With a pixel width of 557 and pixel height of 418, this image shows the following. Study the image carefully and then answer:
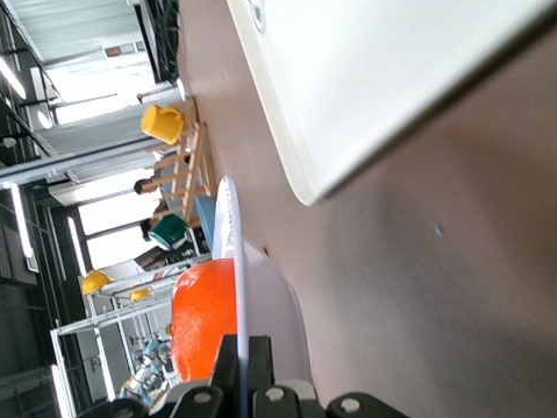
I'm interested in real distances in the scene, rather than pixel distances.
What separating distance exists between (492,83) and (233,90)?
0.457m

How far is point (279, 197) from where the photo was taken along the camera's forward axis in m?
0.505

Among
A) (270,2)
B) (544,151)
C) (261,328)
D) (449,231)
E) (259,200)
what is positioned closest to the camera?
(544,151)

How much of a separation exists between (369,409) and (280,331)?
7.6 cm

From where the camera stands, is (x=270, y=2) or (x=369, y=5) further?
(x=270, y=2)

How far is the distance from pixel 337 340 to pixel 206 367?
267 millimetres

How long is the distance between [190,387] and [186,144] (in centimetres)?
97.9

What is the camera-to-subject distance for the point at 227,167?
80.3 centimetres

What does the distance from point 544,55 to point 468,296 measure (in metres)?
0.115

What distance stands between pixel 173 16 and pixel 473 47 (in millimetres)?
870

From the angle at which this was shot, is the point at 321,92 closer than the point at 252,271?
No

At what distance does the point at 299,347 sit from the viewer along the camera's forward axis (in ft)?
0.624

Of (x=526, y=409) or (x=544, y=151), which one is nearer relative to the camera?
(x=544, y=151)

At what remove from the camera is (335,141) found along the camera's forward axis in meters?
0.292

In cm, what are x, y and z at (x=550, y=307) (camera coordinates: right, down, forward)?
(9.8, 3.6, 16.2)

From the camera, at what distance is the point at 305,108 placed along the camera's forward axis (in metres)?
0.332

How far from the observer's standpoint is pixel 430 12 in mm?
172

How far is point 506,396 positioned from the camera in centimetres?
20.2

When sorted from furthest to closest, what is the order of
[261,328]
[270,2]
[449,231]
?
[270,2] → [449,231] → [261,328]

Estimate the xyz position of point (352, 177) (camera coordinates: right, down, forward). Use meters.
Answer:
(0.048, -0.020, 0.291)

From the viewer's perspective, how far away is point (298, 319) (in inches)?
7.98

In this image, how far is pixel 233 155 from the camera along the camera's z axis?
716mm

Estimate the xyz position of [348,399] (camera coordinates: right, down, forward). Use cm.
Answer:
(1.7, 4.8, 11.4)
